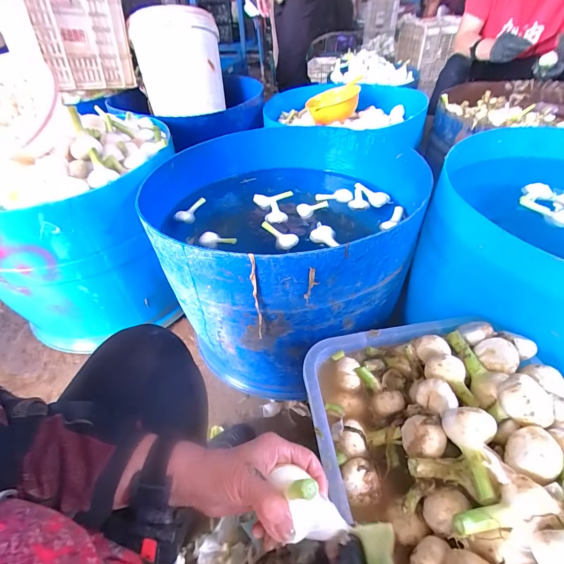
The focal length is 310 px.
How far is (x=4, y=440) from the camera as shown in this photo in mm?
254

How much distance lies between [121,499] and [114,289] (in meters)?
0.568

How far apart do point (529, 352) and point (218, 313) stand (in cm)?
49.9

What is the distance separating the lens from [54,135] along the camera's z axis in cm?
63.9

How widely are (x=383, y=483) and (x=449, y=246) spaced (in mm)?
431

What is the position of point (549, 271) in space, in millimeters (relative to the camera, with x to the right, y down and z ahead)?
(380, -15, 439)

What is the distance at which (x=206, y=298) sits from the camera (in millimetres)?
546

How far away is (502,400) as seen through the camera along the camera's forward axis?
1.224 ft

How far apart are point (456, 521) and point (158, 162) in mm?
789

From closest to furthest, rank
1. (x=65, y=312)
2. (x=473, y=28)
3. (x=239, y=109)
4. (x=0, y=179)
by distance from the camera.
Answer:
1. (x=0, y=179)
2. (x=65, y=312)
3. (x=239, y=109)
4. (x=473, y=28)

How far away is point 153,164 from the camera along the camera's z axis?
2.251 feet

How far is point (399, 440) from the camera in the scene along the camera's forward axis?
1.384 feet

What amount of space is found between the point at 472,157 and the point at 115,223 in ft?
2.798

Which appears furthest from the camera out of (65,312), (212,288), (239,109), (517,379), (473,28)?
(473,28)

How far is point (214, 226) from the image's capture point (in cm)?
78.0

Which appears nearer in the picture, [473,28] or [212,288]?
[212,288]

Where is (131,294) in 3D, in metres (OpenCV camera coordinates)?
(-0.383, 0.032, 0.790)

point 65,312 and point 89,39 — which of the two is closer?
point 65,312

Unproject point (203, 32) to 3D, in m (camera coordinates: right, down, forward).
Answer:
(-0.276, -0.880, 1.093)

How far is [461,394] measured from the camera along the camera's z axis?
1.369ft

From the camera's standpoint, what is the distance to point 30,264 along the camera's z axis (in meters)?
0.648

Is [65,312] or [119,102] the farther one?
[119,102]

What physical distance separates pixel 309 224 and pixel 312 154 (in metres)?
0.309
